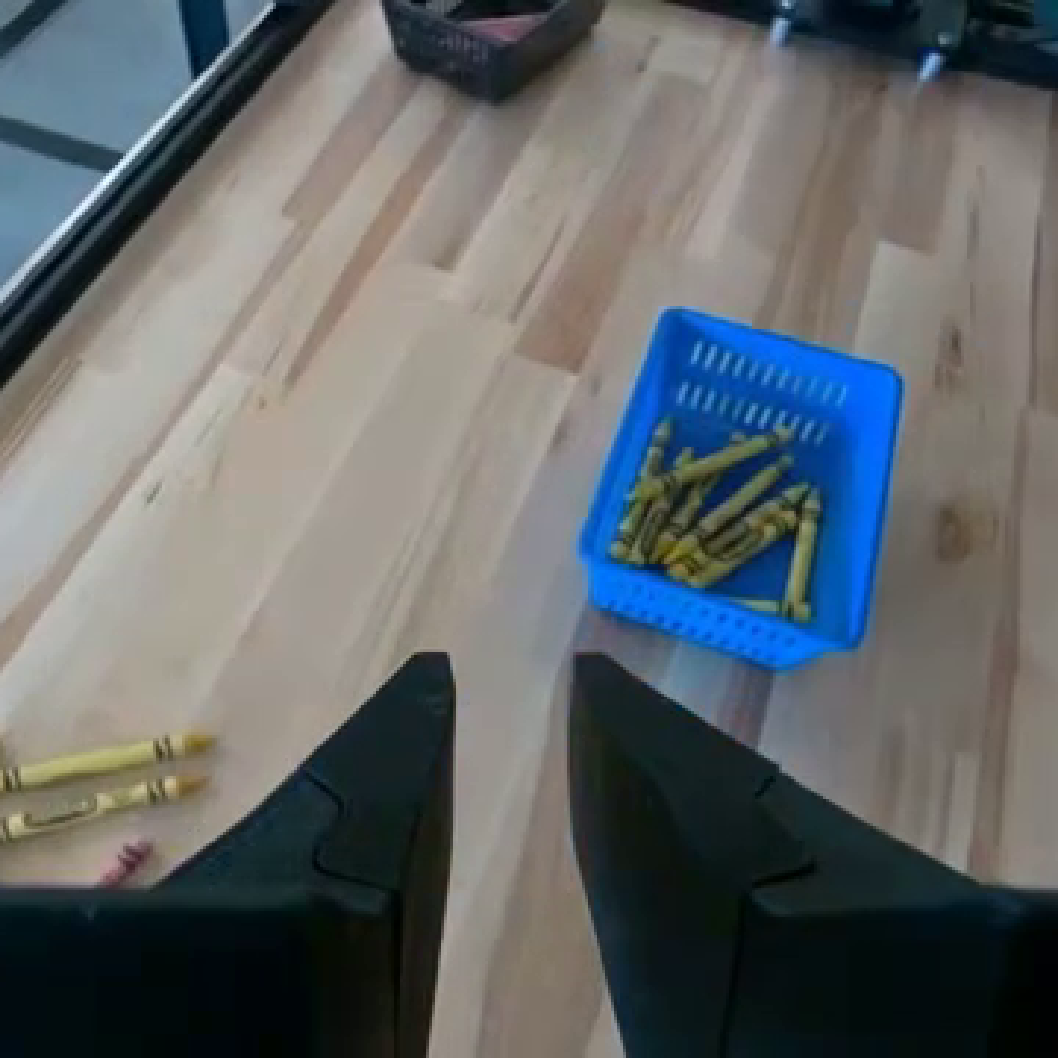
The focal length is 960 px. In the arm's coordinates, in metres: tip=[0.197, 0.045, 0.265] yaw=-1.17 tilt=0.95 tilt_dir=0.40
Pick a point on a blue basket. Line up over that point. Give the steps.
Blue basket: at (733, 377)
Going straight down, the gripper lands at: (461, 1031)
Offset right in the image ≈ 0.137 m
Offset up in the image ≈ 0.282 m
Image right, in the arm's axes = (cos(yaw), sin(yaw)) = (cos(-1.17), sin(-1.17)) = (0.390, -0.921)
Image up, in the arm's axes = (-sin(yaw), cos(yaw)) = (0.921, 0.390)
Move = offset right × image right + offset up × image up = 0.137 × (0.390, -0.921) + 0.282 × (0.921, 0.390) = (0.313, -0.016) m
New position = tip + move = (0.197, 0.045) + (0.313, -0.016) = (0.510, 0.029) m
Distance to move = √(0.313² + (-0.016)²) = 0.313 m
Lined up before moving (within 0.02 m)? 0.313 ≥ 0.02, so no
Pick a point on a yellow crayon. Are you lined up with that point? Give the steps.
Yellow crayon: at (119, 759)
Going straight down, the gripper lands at: (461, 1031)
Offset right in the image ≈ -0.138 m
Offset up in the image ≈ 0.098 m
Image right, in the arm's axes = (cos(yaw), sin(yaw)) = (cos(-1.17), sin(-1.17)) = (0.390, -0.921)
Image up, in the arm's axes = (-sin(yaw), cos(yaw)) = (0.921, 0.390)
Move = offset right × image right + offset up × image up = -0.138 × (0.390, -0.921) + 0.098 × (0.921, 0.390) = (0.036, 0.165) m
New position = tip + move = (0.197, 0.045) + (0.036, 0.165) = (0.233, 0.210) m
Distance to move = √(0.036² + 0.165²) = 0.169 m
Lined up (within 0.02 m)? 0.169 ≥ 0.02, so no
